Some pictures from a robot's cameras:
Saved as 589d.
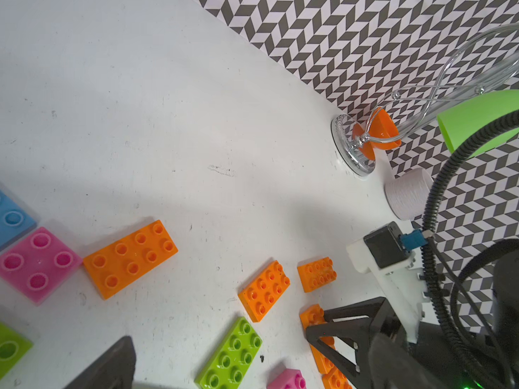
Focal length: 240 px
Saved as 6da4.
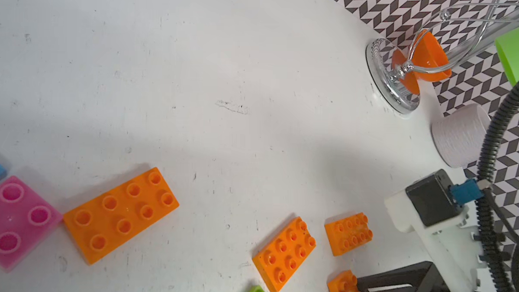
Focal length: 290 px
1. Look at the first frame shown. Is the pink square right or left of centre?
left
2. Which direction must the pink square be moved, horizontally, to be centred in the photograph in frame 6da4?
right
